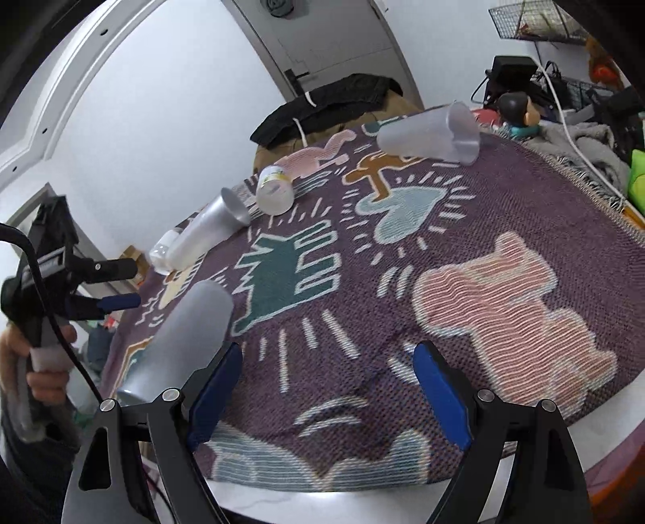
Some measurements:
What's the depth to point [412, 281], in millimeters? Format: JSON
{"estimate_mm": 184}

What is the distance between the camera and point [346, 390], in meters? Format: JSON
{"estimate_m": 0.151}

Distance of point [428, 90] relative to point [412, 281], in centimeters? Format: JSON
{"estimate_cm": 166.3}

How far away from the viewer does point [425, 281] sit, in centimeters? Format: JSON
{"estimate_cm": 17.9}

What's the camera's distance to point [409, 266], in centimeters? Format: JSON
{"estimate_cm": 19.6}

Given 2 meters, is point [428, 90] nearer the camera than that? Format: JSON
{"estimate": true}

